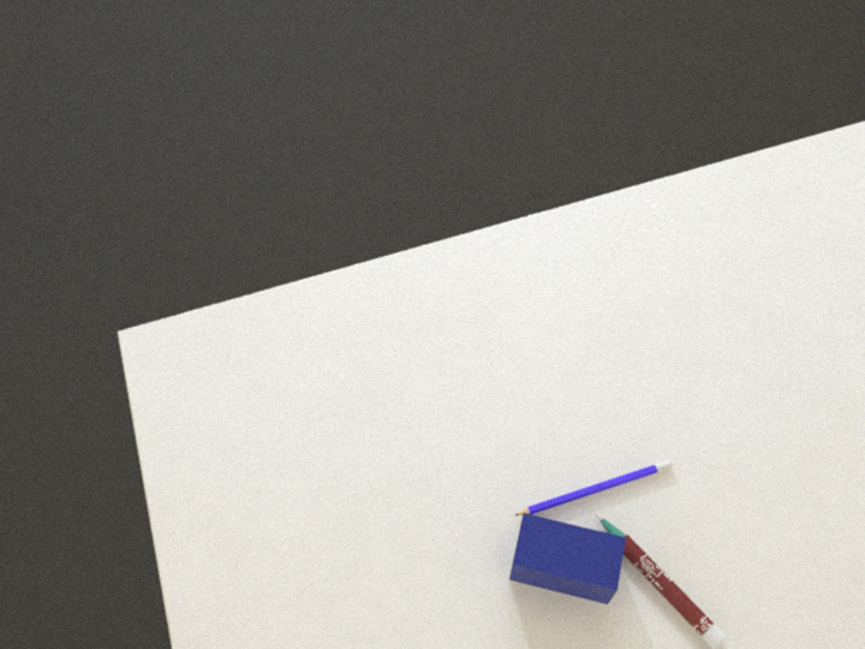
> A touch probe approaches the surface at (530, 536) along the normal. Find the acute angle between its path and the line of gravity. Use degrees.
~0°
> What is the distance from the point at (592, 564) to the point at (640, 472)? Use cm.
~11.6 centimeters
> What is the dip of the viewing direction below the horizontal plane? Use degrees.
~61°
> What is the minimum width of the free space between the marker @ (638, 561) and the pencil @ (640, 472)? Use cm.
~1.7 centimeters
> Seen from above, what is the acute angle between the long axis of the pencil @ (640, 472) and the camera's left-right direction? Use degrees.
~18°
